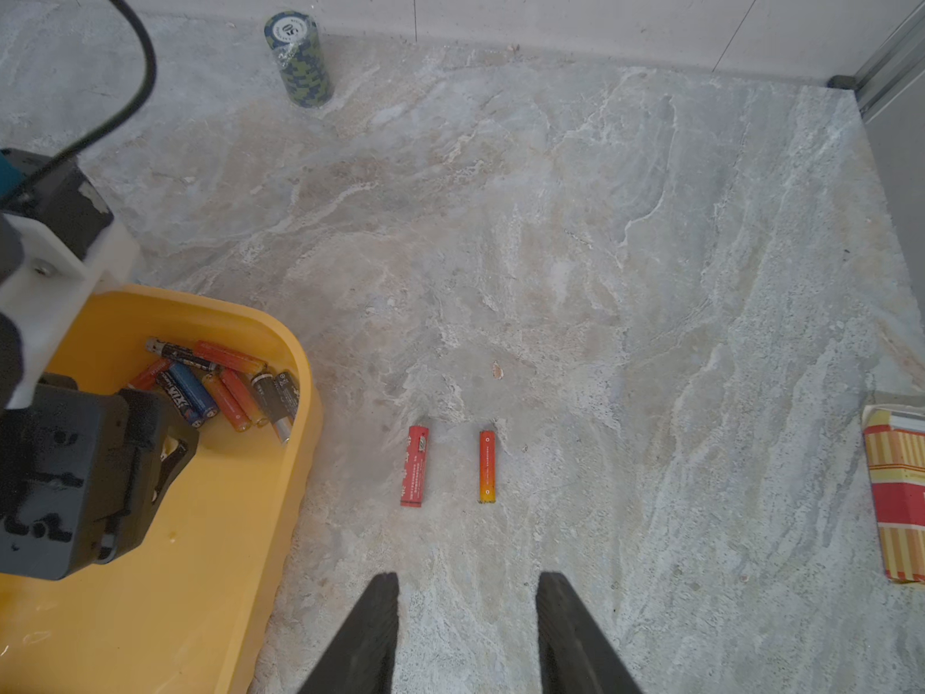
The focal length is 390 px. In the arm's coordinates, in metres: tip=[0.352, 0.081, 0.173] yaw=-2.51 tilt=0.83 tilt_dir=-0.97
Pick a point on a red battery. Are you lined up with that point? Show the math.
Red battery: at (415, 465)
Where the gripper would land if lowered vertically: (458, 552)
Offset right in the image ~ -0.029 m
Offset up in the image ~ 0.048 m
Image right, in the arm's axes = (cos(yaw), sin(yaw)) = (cos(-2.51), sin(-2.51)) = (-0.807, -0.590)
Image up, in the arm's axes = (-sin(yaw), cos(yaw)) = (0.590, -0.807)
Move = offset right * image right + offset up * image up = -0.029 * (-0.807, -0.590) + 0.048 * (0.590, -0.807) = (0.052, -0.022) m
Target = tip + move = (0.352, 0.081) + (0.052, -0.022) = (0.404, 0.059) m
Distance to move = sqrt(0.052**2 + (-0.022)**2) = 0.056 m
Lined up (within 0.02 m)? 0.056 >= 0.02, so no
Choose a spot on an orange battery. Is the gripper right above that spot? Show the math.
Orange battery: at (487, 465)
Where the gripper would land if lowered vertically: (458, 552)
Offset right in the image ~ 0.017 m
Offset up in the image ~ 0.049 m
Image right, in the arm's axes = (cos(yaw), sin(yaw)) = (cos(-2.51), sin(-2.51)) = (-0.807, -0.590)
Image up, in the arm's axes = (-sin(yaw), cos(yaw)) = (0.590, -0.807)
Move = offset right * image right + offset up * image up = 0.017 * (-0.807, -0.590) + 0.049 * (0.590, -0.807) = (0.015, -0.050) m
Target = tip + move = (0.352, 0.081) + (0.015, -0.050) = (0.367, 0.031) m
Distance to move = sqrt(0.015**2 + (-0.050)**2) = 0.052 m
Lined up (within 0.02 m)? 0.052 >= 0.02, so no
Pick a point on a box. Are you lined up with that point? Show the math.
Box: at (200, 541)
Where the gripper would land if lowered vertically: (458, 552)
Offset right in the image ~ -0.160 m
Offset up in the image ~ 0.006 m
Image right, in the arm's axes = (cos(yaw), sin(yaw)) = (cos(-2.51), sin(-2.51)) = (-0.807, -0.590)
Image up, in the arm's axes = (-sin(yaw), cos(yaw)) = (0.590, -0.807)
Move = offset right * image right + offset up * image up = -0.160 * (-0.807, -0.590) + 0.006 * (0.590, -0.807) = (0.133, 0.090) m
Target = tip + move = (0.352, 0.081) + (0.133, 0.090) = (0.485, 0.171) m
Distance to move = sqrt(0.133**2 + 0.090**2) = 0.161 m
Lined up (within 0.02 m)? 0.161 >= 0.02, so no
